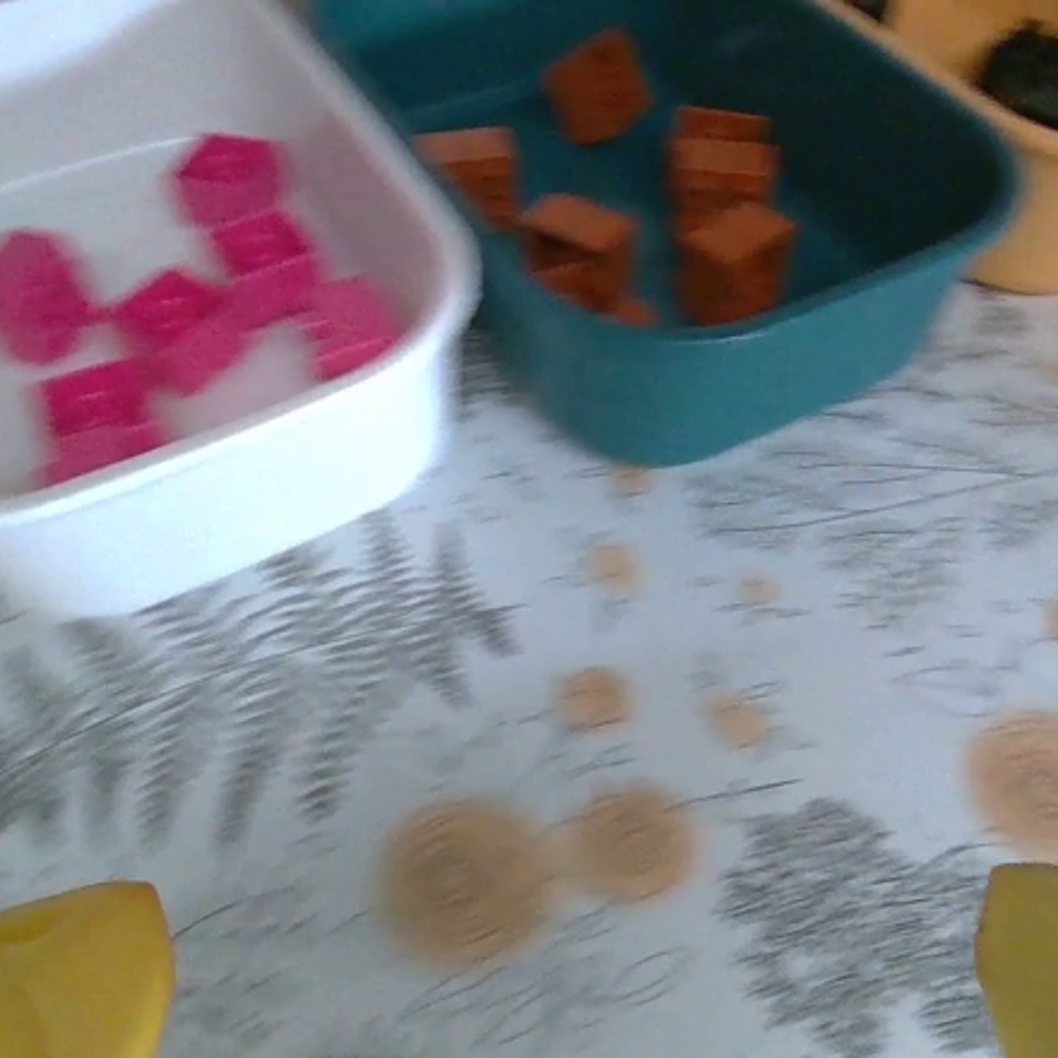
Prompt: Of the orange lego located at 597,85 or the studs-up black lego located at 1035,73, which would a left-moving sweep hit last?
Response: the orange lego

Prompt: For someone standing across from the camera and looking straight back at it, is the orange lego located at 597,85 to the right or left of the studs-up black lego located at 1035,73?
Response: right

